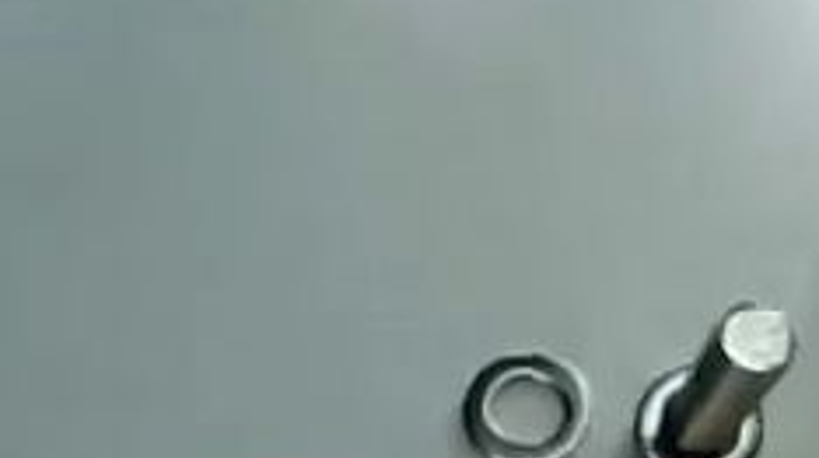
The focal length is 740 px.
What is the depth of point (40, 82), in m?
0.301
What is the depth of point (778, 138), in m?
0.268
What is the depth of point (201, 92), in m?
0.291
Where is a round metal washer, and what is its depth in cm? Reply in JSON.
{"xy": [526, 368], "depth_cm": 21.0}
